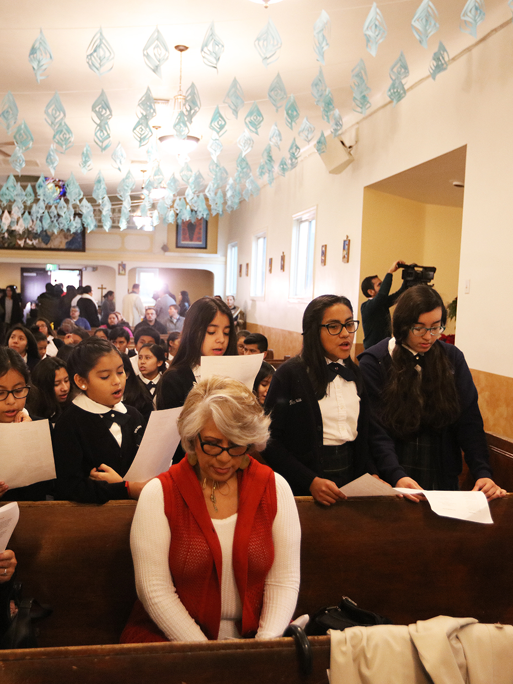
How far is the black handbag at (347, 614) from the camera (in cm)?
171.9
